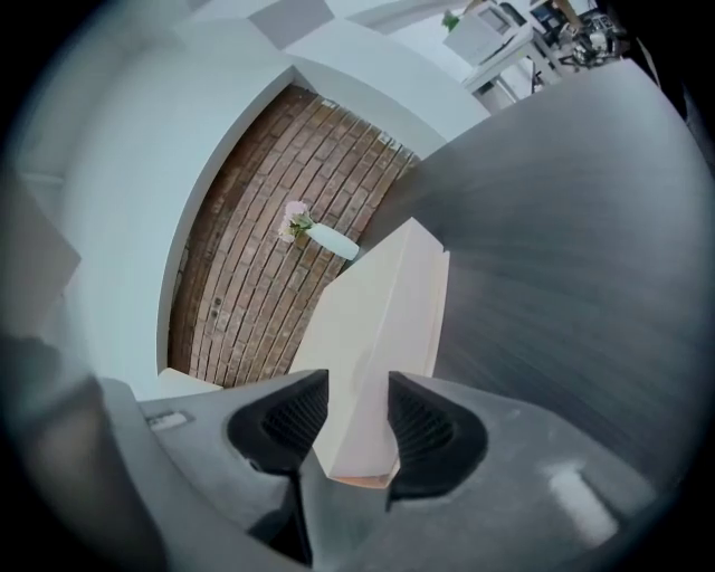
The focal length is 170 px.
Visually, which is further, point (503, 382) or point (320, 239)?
point (320, 239)

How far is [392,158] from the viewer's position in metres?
0.671

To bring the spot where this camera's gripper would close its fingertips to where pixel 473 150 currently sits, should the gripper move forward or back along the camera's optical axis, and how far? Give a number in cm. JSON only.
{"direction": "forward", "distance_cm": 11.9}

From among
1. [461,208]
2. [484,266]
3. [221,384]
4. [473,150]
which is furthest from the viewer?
[221,384]

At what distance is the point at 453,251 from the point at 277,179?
744 millimetres

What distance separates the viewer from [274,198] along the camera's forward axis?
24.43 inches

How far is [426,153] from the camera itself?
643mm

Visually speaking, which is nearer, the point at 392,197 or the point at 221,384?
the point at 392,197

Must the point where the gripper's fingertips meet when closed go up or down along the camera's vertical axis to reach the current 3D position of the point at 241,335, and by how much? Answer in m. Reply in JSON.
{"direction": "down", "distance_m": 0.191}

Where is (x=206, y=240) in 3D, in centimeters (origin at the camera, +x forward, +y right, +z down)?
(59.1, -68.2, -20.6)

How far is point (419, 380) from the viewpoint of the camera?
3.44 inches

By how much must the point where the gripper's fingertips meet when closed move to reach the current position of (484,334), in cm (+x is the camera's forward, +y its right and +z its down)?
(0.0, 10.2, -1.7)

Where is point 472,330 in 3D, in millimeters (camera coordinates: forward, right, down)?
(118, 91, 35)

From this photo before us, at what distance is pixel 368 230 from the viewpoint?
64.1 cm

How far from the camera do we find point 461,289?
0.145m

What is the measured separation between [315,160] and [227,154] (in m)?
0.380

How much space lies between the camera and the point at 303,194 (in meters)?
0.642

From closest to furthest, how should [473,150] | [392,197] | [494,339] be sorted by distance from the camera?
[494,339], [473,150], [392,197]

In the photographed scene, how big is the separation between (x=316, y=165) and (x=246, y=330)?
0.823 metres

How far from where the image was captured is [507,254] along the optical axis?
0.374ft

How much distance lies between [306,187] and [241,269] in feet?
1.498

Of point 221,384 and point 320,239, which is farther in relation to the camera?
point 221,384

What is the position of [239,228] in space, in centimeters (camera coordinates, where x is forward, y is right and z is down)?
(61.7, -50.9, -25.0)

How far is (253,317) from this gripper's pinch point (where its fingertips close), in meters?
0.787

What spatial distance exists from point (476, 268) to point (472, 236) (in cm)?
4.7

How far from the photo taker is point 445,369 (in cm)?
12.1

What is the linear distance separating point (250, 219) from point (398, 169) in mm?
701
